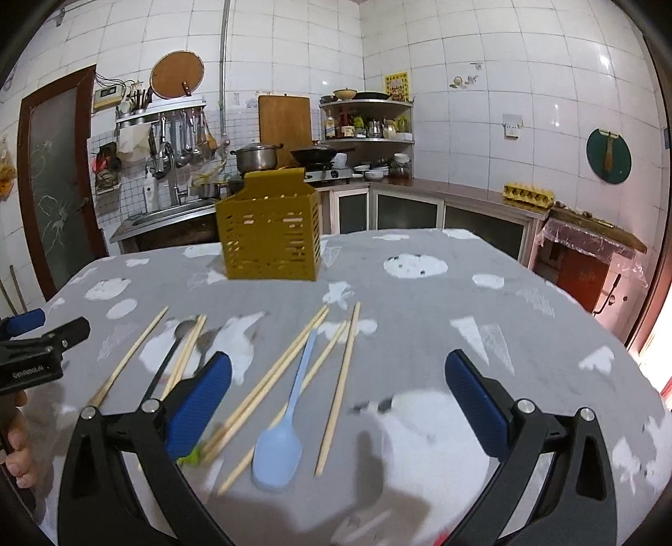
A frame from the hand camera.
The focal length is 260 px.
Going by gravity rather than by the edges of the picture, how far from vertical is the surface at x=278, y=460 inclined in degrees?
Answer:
68
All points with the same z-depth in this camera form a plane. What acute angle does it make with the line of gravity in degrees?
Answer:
26
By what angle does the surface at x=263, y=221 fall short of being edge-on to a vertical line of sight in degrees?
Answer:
1
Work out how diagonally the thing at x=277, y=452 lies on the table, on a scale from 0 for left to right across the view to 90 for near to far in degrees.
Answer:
78
